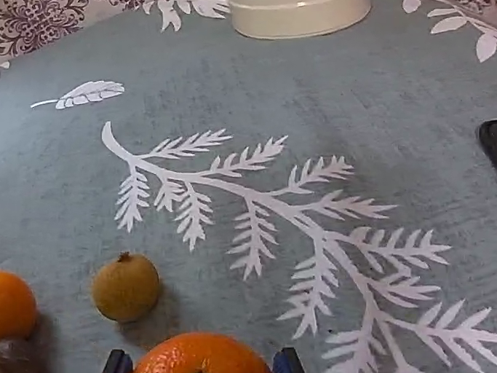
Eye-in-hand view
Give your best guess for how wide the small yellow fruit at pixel (127, 287) is. Give it in cm. Use a full sentence.
A grasp on the small yellow fruit at pixel (127, 287) requires a jaw opening of about 2.9 cm.
